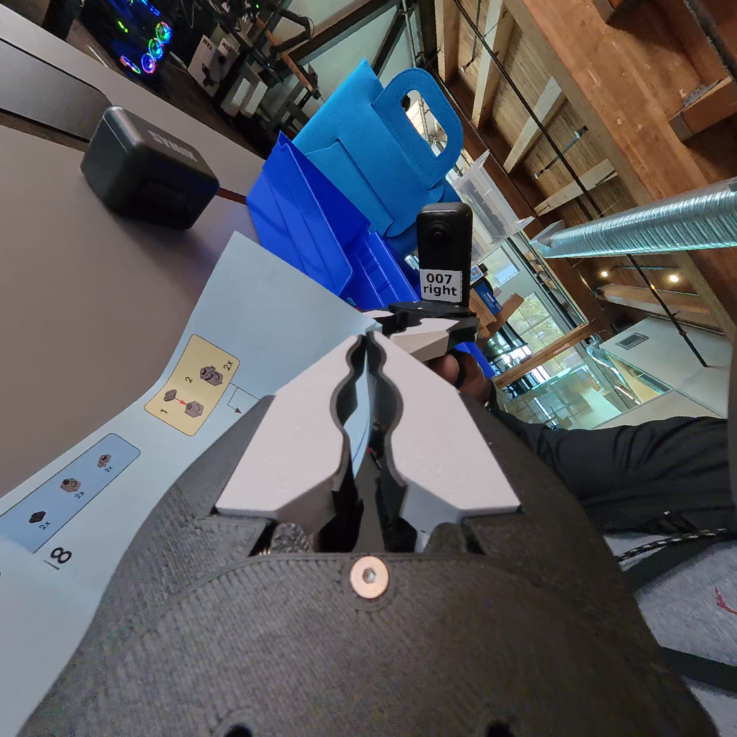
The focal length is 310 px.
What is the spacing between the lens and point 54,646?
0.334 ft

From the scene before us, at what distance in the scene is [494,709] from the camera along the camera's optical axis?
0.125 feet

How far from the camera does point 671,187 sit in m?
2.931

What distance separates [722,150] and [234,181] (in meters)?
4.420

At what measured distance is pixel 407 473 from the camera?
0.072 m

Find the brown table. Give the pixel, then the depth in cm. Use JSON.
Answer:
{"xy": [80, 319], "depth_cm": 17.3}

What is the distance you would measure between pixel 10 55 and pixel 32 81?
0.023m

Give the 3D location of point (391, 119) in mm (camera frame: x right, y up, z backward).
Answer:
(42, 461, -571)

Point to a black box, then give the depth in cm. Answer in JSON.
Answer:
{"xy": [147, 167], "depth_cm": 22.3}

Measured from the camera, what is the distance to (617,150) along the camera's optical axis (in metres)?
2.977

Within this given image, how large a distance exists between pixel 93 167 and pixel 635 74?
436.4 cm

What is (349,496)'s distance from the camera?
255 mm

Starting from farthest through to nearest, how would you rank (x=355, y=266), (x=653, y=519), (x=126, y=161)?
(x=355, y=266) → (x=653, y=519) → (x=126, y=161)

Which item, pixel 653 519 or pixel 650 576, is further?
pixel 653 519

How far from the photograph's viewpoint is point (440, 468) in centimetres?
7.3

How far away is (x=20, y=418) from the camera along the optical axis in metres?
0.130

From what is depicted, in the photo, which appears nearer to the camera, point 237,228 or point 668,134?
point 237,228

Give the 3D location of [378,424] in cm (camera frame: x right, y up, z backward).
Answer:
(1.1, -6.0, -33.3)

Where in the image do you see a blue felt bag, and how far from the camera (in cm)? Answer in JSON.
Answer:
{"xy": [390, 159], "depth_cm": 58.8}

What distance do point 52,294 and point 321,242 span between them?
0.217m

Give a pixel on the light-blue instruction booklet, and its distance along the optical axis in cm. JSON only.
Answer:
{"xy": [271, 303], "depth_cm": 16.3}
